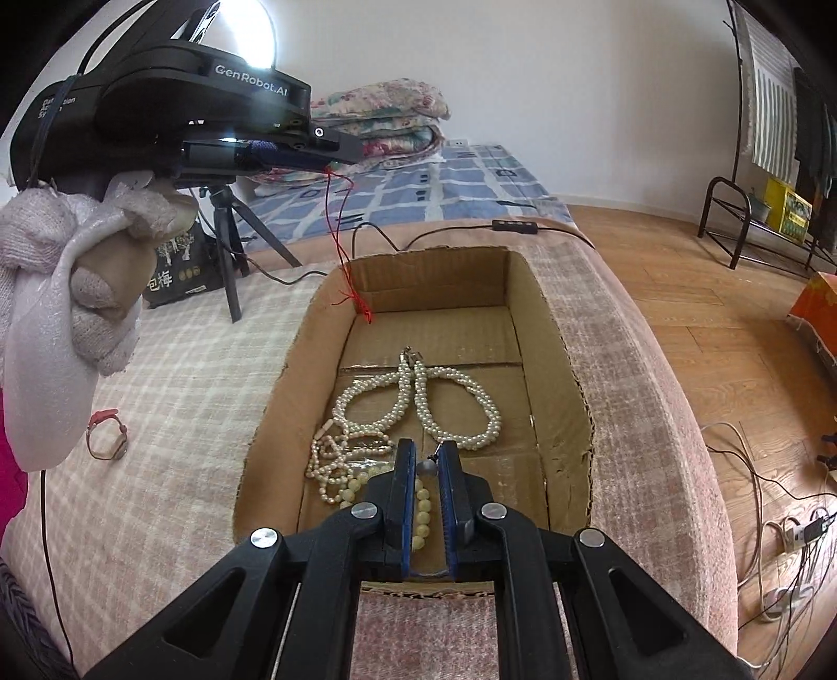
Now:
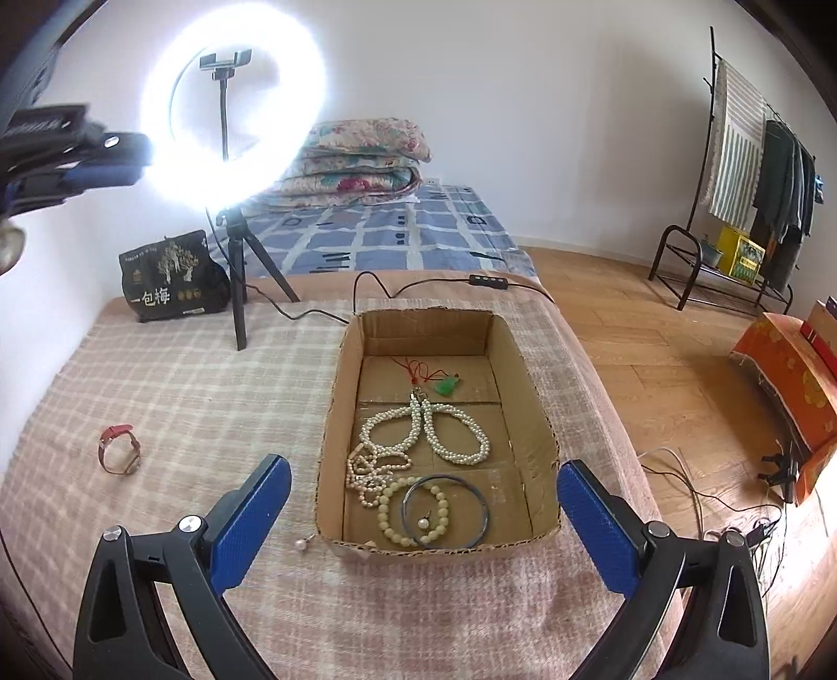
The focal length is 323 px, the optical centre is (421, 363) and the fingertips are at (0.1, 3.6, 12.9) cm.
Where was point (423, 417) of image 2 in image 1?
[414, 384]
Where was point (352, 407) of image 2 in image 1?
[330, 375]
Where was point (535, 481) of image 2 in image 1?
[560, 477]
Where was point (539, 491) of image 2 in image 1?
[563, 493]
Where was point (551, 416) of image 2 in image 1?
[589, 381]
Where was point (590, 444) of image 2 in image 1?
[644, 421]
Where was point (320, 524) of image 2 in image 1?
[240, 519]
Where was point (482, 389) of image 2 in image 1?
[498, 347]
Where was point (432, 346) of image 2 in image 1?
[438, 297]
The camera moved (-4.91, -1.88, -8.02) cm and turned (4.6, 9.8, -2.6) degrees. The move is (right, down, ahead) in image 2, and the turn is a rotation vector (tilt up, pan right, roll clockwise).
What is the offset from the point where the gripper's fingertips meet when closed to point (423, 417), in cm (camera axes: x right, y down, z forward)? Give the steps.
In image 1: (414, 384)
Lens distortion: small
Corrected for the turn = (414, 384) rotated by (-4.6, -9.8, 2.6) degrees = (356, 409)
Disparity in x = 356 - 423 = -67 px
Pixels from centre = 356 - 421 = -65 px
Depth = (focal length × move right - pixels from centre × move ahead) / disparity = (323 × (-4.91) - (-65) × (-8.02)) / (-67) = (-1585.93 - 521.3) / (-67) = -2107.23 / (-67) = 31.5 cm
Right of the camera = (x - centre x) × depth / focal length = (423 - 421) × 31.5 / 323 = 0.2 cm
Down from the camera = (y - centre y) × depth / focal length = (417 - 363) × 31.5 / 323 = 5.3 cm
Offset = (right, down, depth) - fingertips = (0.2, 5.3, 31.5) - (0.1, 3.6, 12.9) = (0.1, 1.7, 18.6) cm
Between the fingers? no
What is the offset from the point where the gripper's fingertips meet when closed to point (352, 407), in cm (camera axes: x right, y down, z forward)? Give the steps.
In image 1: (330, 375)
Lens distortion: small
Corrected for the turn = (330, 375) rotated by (-4.6, -9.8, 2.6) degrees = (265, 397)
Disparity in x = 265 - 352 = -87 px
Pixels from centre = 265 - 421 = -156 px
Depth = (focal length × move right - pixels from centre × move ahead) / disparity = (323 × (-4.91) - (-156) × (-8.02)) / (-87) = (-1585.93 - 1251.12) / (-87) = -2837.05 / (-87) = 32.6 cm
Right of the camera = (x - centre x) × depth / focal length = (352 - 421) × 32.6 / 323 = -7.0 cm
Down from the camera = (y - centre y) × depth / focal length = (407 - 363) × 32.6 / 323 = 4.4 cm
Offset = (right, down, depth) - fingertips = (-7.0, 4.4, 32.6) - (0.1, 3.6, 12.9) = (-7.1, 0.8, 19.7) cm
Between the fingers? no
